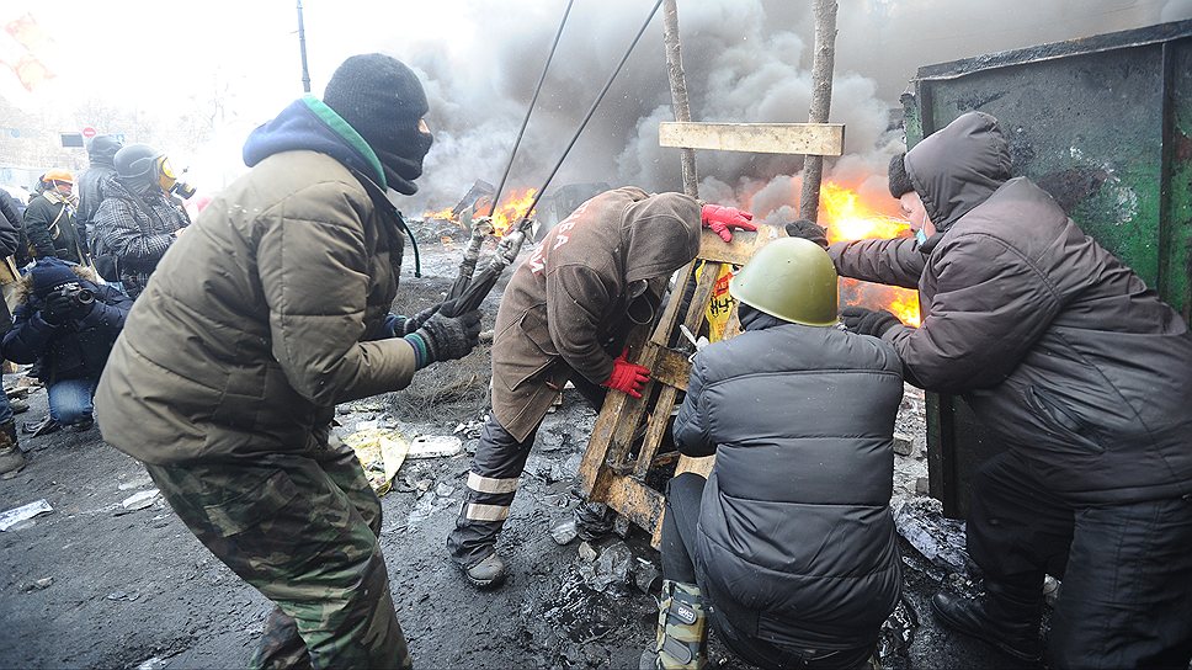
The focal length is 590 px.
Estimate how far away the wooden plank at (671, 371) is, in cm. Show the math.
Opposite edges: (650, 367), (689, 380)
True size ≈ 21.8 cm
Size in pixels = sqrt((689 - 650)^2 + (380 - 367)^2) = 41 px
Depth = focal length * true size / size in pixels = 590 * 21.8 / 41 = 313.7 cm
